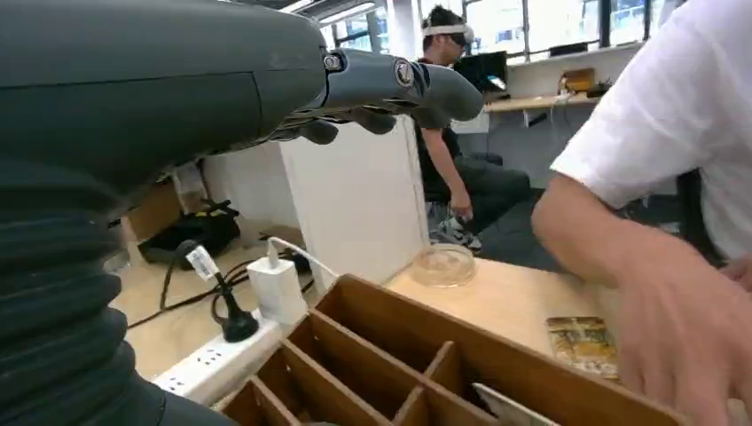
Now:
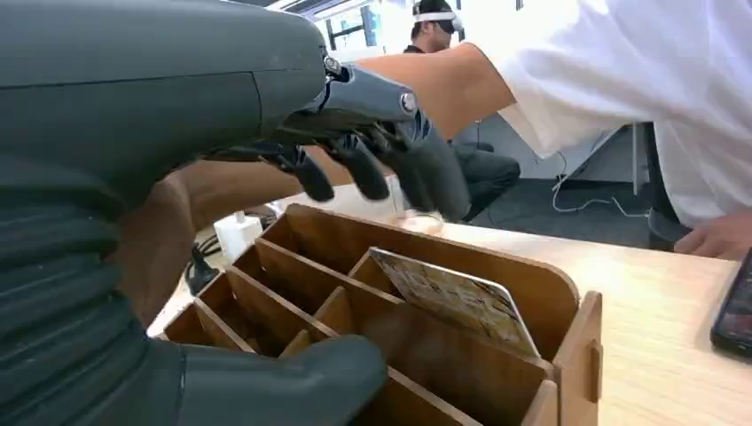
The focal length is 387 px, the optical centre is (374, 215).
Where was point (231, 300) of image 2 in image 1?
[285, 372]
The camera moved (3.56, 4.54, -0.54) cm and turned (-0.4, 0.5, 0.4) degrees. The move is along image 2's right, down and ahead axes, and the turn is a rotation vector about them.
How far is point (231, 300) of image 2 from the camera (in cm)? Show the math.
In image 1: (285, 372)
Lens distortion: small
Without the rotation = (285, 372) rotated by (0.4, -0.5, -0.4) degrees = (283, 370)
Parallax in y = 370 - 300 = 70 px
Pixels from centre = 370 - 215 = 155 px
Depth = (focal length * move down - pixels from centre * move ahead) / parallax = (387 * 4.54 - 155 * (-0.54)) / 70 = (1756.98 - (-83.7)) / 70 = 1840.68 / 70 = 26.3 cm
